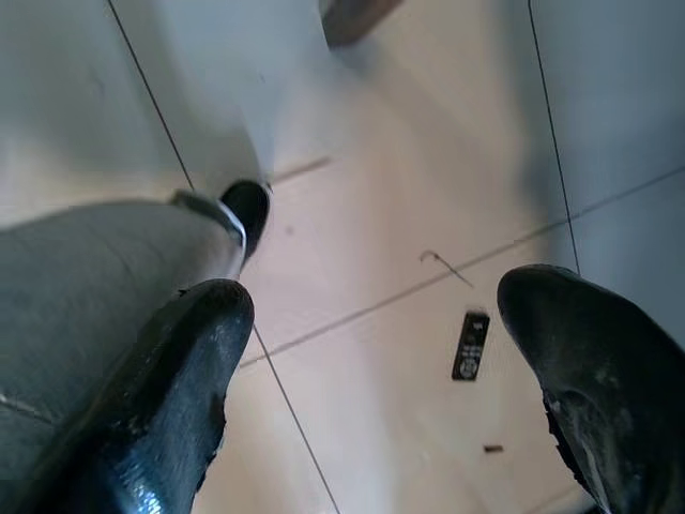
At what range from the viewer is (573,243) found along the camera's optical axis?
2.674 feet

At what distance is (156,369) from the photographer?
0.063m

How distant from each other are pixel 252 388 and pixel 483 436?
1.475 ft

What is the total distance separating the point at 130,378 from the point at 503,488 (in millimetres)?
967

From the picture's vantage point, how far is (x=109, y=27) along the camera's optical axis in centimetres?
52.5

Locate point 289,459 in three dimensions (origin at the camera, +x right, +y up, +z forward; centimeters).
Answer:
(-8.8, -34.6, 71.8)

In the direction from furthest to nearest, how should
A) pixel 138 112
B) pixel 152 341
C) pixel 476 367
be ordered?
pixel 476 367
pixel 138 112
pixel 152 341

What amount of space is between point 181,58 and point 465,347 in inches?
24.16

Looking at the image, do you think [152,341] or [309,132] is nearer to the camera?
[152,341]

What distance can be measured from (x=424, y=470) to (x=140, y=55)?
80.2 centimetres

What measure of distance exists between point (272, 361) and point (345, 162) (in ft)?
1.056

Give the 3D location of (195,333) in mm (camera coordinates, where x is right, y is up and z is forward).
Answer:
(-25, -14, 72)

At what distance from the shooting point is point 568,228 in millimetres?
810

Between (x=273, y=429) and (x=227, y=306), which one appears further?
(x=273, y=429)

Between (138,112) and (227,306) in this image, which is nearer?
(227,306)

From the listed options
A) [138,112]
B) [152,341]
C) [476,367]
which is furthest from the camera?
[476,367]

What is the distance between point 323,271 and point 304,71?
0.934 feet

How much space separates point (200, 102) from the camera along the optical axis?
0.567 meters

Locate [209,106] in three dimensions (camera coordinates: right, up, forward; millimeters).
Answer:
(-176, 192, 571)

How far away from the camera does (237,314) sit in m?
0.090

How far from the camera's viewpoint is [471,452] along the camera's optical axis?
81.1cm

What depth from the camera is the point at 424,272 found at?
0.693 meters

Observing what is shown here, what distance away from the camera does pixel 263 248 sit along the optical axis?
0.623 metres
